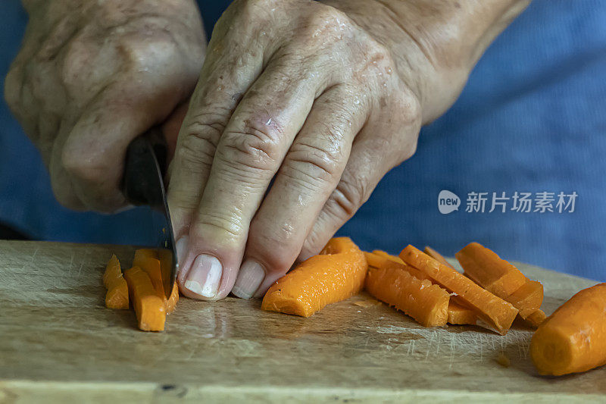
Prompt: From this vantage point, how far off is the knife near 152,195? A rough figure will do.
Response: Around 30 cm.

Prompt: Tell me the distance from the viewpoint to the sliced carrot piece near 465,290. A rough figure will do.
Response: Around 28 cm.

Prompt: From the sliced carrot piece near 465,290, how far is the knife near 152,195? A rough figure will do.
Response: About 12 cm apart.

